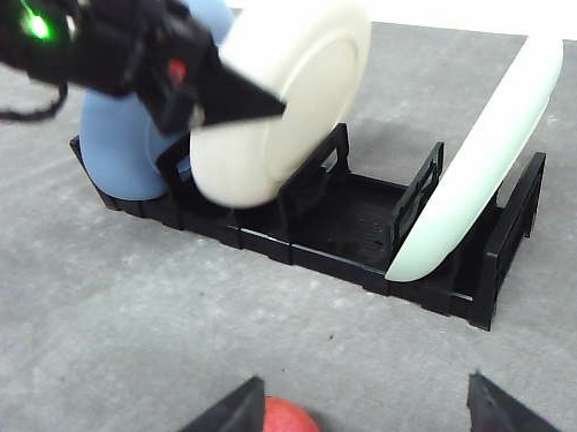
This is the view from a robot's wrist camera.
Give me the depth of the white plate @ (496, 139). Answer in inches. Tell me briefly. Looks like 10.5 inches.
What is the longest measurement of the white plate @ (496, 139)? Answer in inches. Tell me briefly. Somewhere around 6.3 inches.
